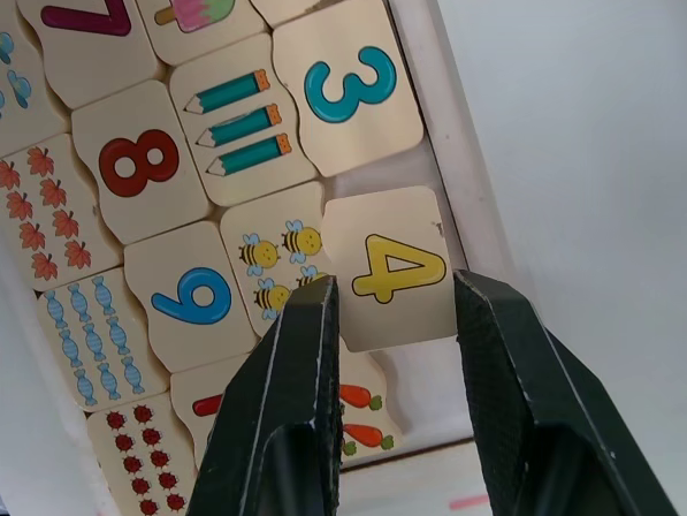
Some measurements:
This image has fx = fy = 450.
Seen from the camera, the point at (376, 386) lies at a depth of 0.116 m.
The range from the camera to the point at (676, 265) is 0.104 m.
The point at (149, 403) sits 0.123 m from the camera.
